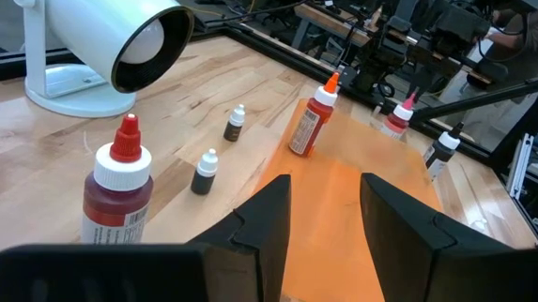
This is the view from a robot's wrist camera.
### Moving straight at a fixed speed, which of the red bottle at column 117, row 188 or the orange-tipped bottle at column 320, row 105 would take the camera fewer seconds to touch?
the red bottle

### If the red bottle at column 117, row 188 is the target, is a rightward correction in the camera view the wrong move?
yes

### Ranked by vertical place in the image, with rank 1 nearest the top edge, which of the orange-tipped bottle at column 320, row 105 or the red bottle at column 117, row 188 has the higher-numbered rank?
the red bottle

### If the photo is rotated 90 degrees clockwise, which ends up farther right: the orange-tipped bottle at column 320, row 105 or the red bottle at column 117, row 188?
the orange-tipped bottle

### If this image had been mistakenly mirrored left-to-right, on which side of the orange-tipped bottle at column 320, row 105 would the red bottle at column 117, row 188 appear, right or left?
right

